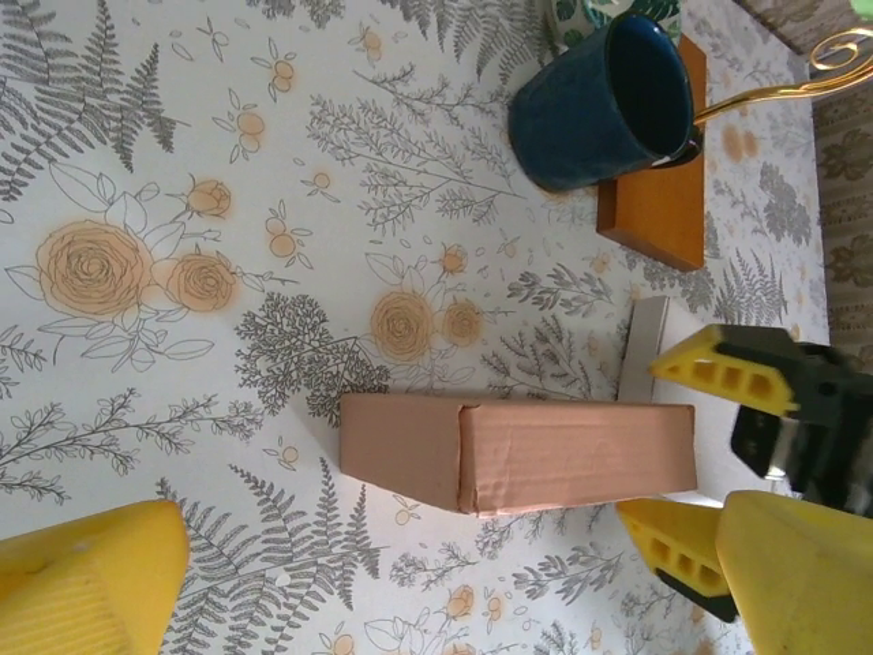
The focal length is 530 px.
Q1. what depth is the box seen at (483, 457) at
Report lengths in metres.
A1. 0.190

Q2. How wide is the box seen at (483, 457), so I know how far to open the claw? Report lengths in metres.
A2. 0.041

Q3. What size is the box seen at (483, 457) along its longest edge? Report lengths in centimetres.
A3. 17.6

